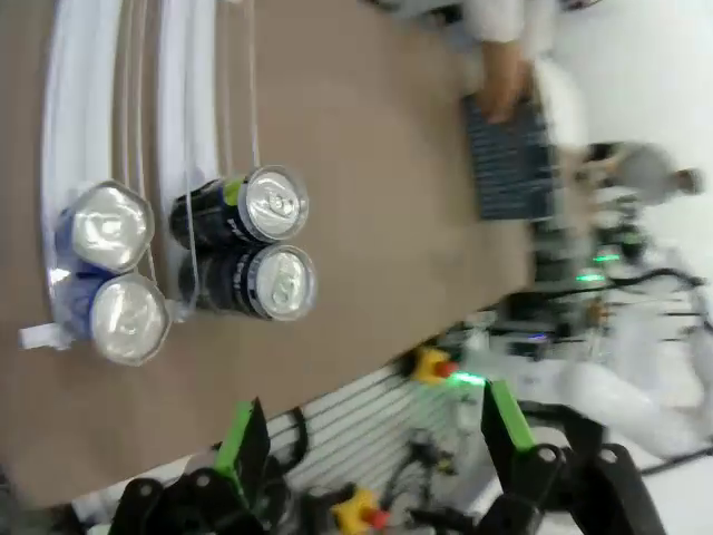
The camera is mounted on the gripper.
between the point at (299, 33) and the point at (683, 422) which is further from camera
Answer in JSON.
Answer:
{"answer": "point at (683, 422)"}
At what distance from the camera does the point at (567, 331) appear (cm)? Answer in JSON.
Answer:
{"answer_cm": 268.6}
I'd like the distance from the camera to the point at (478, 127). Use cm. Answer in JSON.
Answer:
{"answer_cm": 81.0}
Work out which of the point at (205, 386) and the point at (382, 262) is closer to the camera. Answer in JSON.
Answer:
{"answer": "point at (205, 386)"}
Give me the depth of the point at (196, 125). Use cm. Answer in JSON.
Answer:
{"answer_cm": 36.4}
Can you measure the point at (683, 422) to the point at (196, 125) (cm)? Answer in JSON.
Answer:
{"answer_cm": 102.0}
